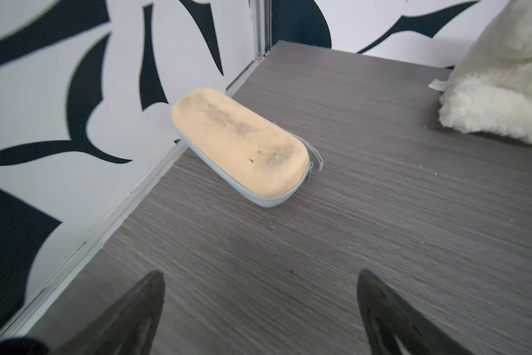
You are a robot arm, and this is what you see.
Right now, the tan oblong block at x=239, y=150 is 126 mm from the gripper tips.
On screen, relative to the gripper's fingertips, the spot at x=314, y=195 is higher.
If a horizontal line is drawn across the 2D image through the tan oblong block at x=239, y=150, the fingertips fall below it.
